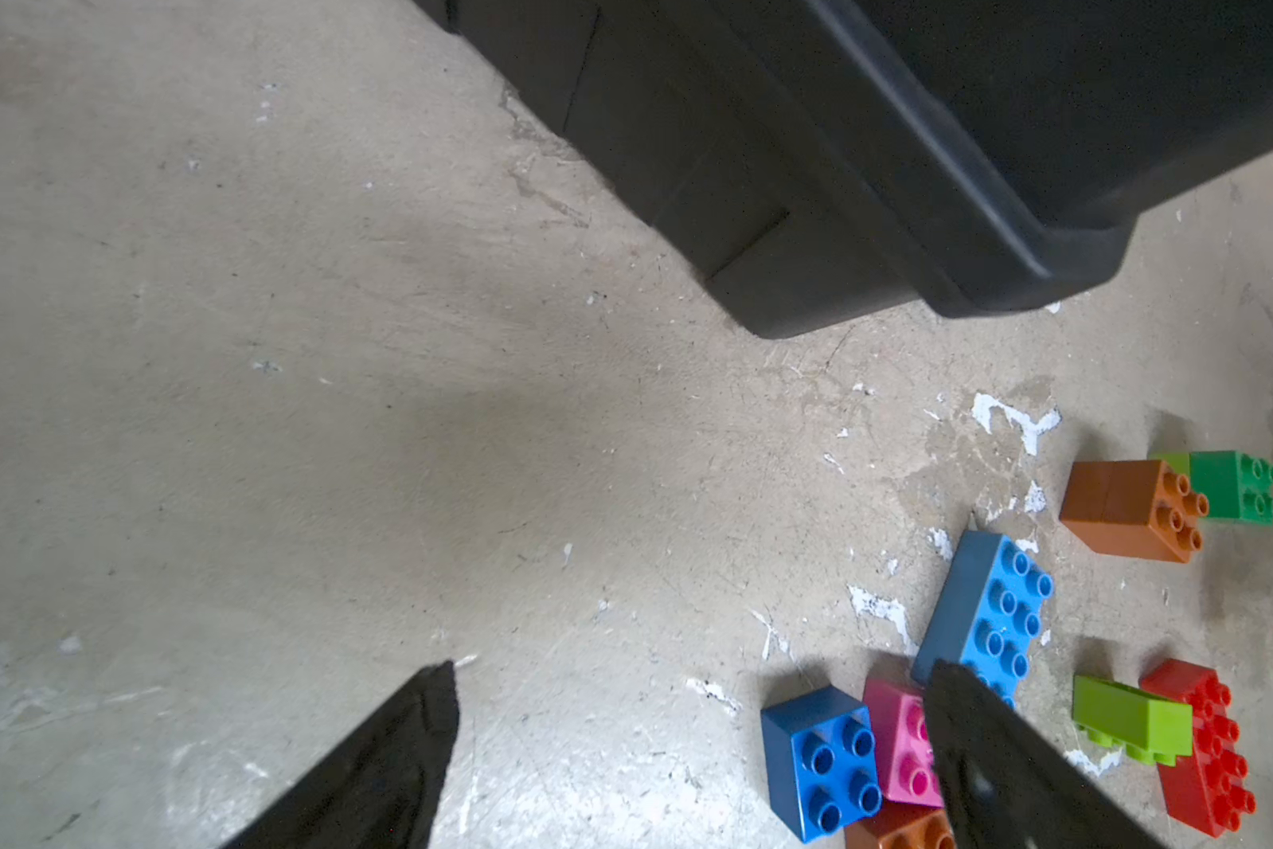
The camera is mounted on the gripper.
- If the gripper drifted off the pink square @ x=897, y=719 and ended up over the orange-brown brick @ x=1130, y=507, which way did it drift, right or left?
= right
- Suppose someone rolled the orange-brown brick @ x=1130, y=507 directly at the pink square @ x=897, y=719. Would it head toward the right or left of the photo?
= left
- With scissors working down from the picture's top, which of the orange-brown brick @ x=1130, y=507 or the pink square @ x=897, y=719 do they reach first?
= the orange-brown brick
